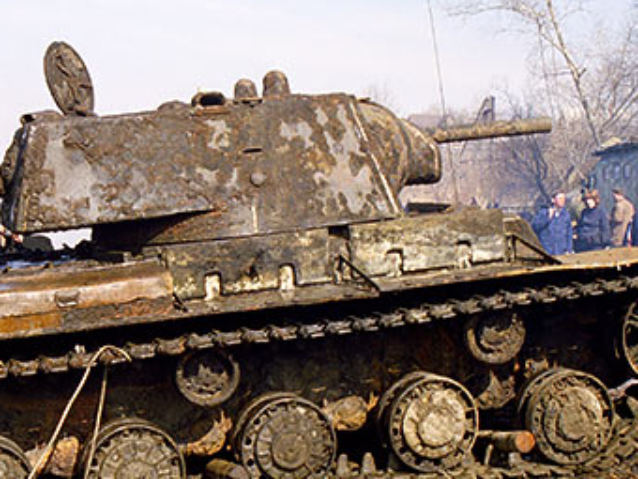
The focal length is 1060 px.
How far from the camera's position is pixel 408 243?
8241 mm

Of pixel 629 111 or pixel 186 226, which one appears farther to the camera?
pixel 629 111

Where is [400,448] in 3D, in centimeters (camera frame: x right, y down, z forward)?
(64, 163, 829)

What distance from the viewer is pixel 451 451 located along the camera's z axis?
8382 millimetres

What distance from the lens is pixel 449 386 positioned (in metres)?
8.39

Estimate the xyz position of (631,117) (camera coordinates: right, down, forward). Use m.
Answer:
(9.23, -3.58, 32.83)

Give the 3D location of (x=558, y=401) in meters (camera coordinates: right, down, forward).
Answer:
(1.91, 1.29, 8.62)

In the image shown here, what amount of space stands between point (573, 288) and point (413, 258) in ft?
4.12

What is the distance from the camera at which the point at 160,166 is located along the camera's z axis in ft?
26.5

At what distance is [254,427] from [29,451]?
5.49 ft

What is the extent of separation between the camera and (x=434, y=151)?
9534mm

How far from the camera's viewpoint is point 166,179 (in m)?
8.04

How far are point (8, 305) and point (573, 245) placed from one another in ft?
47.6

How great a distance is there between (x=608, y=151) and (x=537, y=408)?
19.7m

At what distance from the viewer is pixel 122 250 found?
8.30 metres

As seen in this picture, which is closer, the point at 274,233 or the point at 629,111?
the point at 274,233

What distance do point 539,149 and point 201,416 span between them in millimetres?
27180

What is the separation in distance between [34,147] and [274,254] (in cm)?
198

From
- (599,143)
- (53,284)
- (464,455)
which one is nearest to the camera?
(53,284)

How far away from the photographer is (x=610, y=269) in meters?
8.83

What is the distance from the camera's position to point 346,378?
8.52m

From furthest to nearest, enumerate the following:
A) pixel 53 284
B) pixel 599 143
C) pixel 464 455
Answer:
pixel 599 143 > pixel 464 455 > pixel 53 284
